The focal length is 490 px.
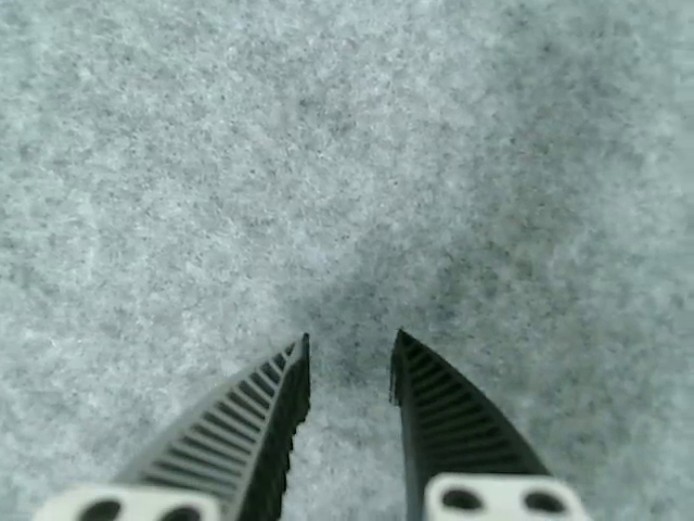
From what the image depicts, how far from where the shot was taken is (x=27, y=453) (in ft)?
0.437

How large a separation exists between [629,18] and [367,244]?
3.59 inches

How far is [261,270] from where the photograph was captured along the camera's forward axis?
13.1 centimetres

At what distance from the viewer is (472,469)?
0.264ft

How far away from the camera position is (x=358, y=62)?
12.6 centimetres

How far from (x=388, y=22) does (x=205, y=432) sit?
104mm

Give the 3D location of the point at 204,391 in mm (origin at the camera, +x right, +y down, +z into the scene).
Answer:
(-36, 37, 134)

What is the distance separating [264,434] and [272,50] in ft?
0.296

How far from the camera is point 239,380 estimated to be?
0.105 m

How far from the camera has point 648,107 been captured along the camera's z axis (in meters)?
0.133

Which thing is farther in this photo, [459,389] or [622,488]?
[622,488]

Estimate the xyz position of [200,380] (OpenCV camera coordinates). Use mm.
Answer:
(-37, 34, 134)

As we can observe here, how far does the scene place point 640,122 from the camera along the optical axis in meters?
0.134

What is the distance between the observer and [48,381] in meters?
0.131

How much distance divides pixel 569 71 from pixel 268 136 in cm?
8.1

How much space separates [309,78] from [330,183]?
0.088ft

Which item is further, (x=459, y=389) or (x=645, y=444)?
(x=645, y=444)

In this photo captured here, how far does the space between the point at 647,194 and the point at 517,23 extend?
0.193 feet

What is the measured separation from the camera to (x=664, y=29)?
0.430 ft

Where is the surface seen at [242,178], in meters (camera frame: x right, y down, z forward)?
(-0.024, -0.020, 0.128)
